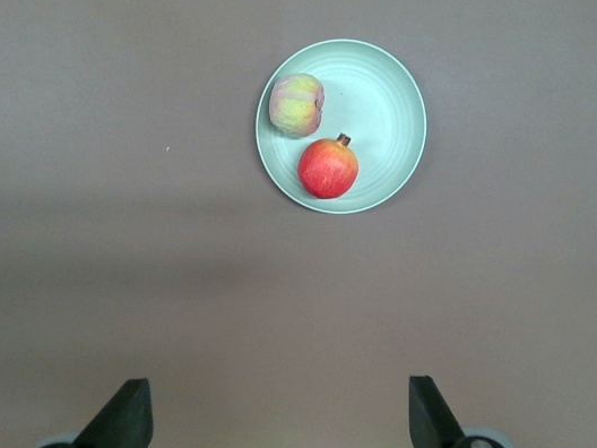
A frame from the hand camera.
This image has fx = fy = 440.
**If an opening were sized for the plate seen at (372, 98) but the red fruit seen at (327, 170) needed to pass through, would it be too wide or too narrow? Answer in JSON.**
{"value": "too wide"}

**If someone wrote a plus sign in front of their answer for the length of the red fruit seen at (327, 170) minus the length of the plate seen at (372, 98), did they err? Answer in JSON.**
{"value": "yes"}

